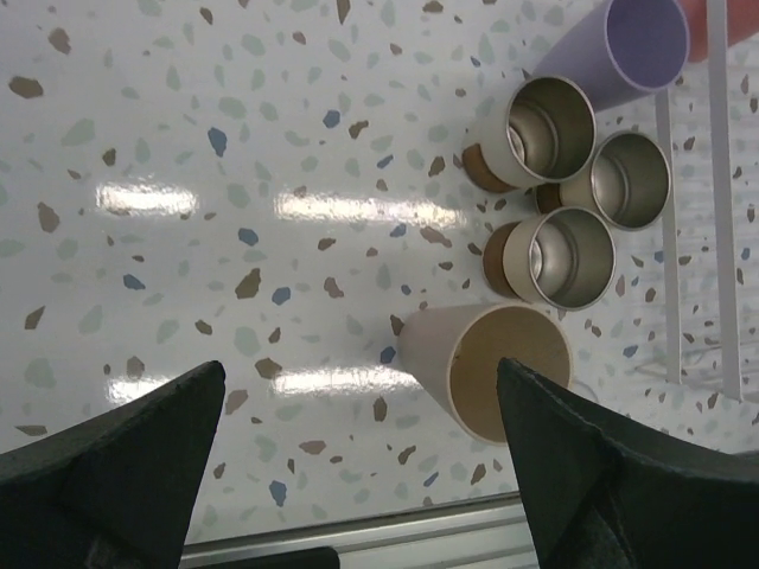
gripper lateral delta to the beige cup at (x=452, y=349) = Right: 4.5 centimeters.
the lavender cup at (x=629, y=48) side relative to gripper (left/right) = Right.
remaining stroke from the fingertips to the beige cup at (x=452, y=349) = 6.7 centimeters.
